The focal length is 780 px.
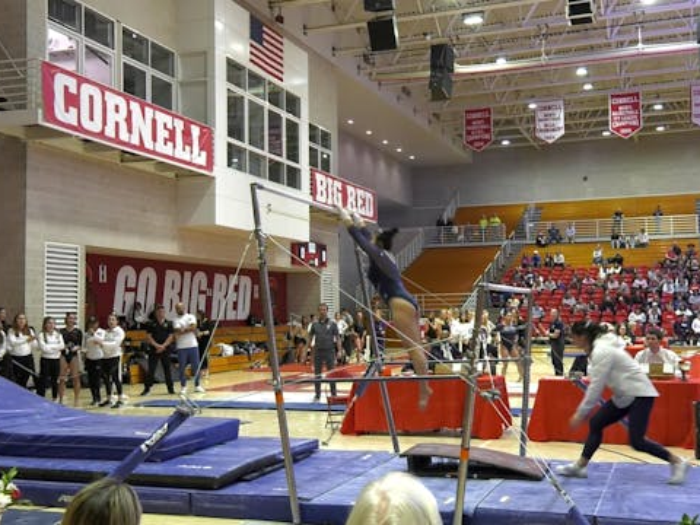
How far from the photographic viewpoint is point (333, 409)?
35.6 ft

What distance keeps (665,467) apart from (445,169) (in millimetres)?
32028

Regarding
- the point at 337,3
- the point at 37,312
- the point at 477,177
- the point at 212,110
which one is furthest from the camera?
the point at 477,177

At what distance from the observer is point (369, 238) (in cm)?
615

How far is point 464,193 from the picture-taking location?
125 feet

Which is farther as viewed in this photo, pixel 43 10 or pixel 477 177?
pixel 477 177

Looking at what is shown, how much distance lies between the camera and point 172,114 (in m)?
14.5

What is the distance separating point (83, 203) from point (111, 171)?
1.00 m

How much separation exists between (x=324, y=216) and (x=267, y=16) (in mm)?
6152

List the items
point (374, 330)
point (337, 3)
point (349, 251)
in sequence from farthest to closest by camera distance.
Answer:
1. point (349, 251)
2. point (337, 3)
3. point (374, 330)

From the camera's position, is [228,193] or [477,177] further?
[477,177]

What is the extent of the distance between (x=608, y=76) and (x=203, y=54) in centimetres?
1512

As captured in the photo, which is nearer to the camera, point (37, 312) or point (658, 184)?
point (37, 312)

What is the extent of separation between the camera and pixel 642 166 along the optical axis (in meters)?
35.8

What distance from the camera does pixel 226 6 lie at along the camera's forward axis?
1664 cm

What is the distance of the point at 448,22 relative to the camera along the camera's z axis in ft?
72.9

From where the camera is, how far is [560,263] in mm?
29658

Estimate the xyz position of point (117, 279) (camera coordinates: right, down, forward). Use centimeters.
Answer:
(-500, 36, 1676)

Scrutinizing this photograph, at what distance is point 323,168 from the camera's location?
22.5 metres

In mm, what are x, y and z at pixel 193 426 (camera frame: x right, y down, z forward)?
(-1531, 1603, 7614)

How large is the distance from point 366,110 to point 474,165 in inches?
483

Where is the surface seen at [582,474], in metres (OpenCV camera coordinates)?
(1.97, 1.79, 6.57)

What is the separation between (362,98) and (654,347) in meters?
18.3
